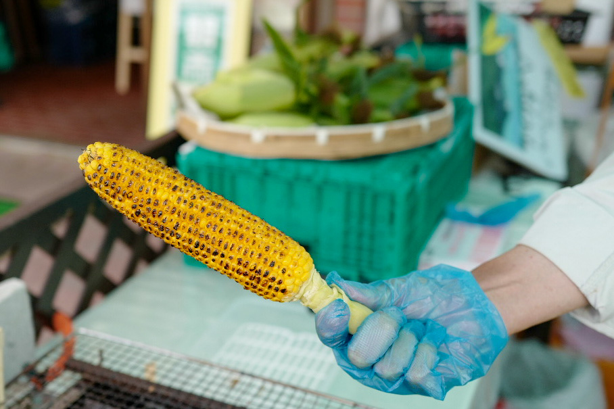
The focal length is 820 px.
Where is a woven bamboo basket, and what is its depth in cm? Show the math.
Location: (314, 136)
Endpoints: (182, 136), (450, 130)
Apparent span = sqrt((450 - 182)**2 + (136 - 130)**2) = 268 px
Real span ~ 45.4 cm
Distance = focal length * real span / apparent span = 820 * 45.4 / 268 = 138.9 cm
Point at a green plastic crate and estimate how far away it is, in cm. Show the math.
Location: (348, 199)
Endpoints: (180, 169), (458, 199)
Apparent span = sqrt((458 - 180)**2 + (199 - 169)**2) = 280 px
Real span ~ 47.6 cm
Distance = focal length * real span / apparent span = 820 * 47.6 / 280 = 139.4 cm
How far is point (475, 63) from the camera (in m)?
1.76
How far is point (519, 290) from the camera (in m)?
1.07
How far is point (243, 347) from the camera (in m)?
1.31
